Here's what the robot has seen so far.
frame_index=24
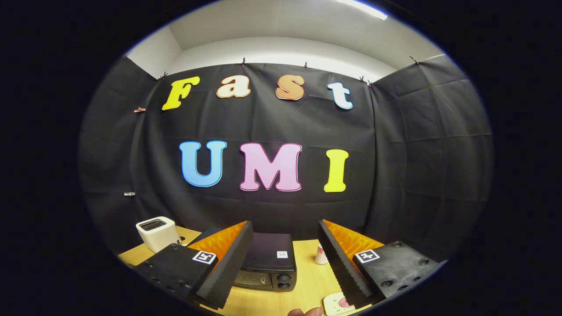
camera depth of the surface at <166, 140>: 722 millimeters
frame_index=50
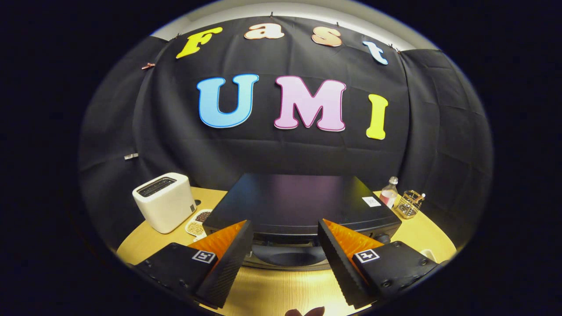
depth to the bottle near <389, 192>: 372 millimeters
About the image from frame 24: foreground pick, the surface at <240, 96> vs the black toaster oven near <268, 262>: the black toaster oven near <268, 262>
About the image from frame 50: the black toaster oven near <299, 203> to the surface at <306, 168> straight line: 495 millimeters
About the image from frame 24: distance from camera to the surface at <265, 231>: 787 millimeters
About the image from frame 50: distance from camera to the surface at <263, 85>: 584 millimeters
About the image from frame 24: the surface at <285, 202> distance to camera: 810 millimeters
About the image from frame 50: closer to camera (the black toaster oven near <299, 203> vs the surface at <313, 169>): the black toaster oven near <299, 203>
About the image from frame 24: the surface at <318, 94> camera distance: 867 millimeters
